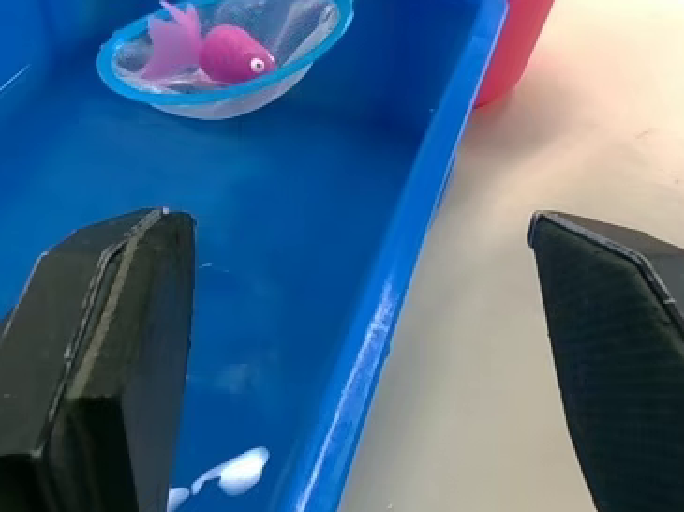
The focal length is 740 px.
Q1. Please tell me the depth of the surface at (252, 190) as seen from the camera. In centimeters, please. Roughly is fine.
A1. 28 centimeters.

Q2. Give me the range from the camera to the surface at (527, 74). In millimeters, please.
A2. 398 millimeters.

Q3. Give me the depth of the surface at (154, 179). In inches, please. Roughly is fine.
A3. 11 inches.

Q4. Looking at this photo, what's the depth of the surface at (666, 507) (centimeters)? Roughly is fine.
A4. 6 centimeters.

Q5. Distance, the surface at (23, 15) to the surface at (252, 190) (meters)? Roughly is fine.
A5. 0.12 meters.

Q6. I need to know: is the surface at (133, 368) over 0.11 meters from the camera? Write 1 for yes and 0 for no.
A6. 0

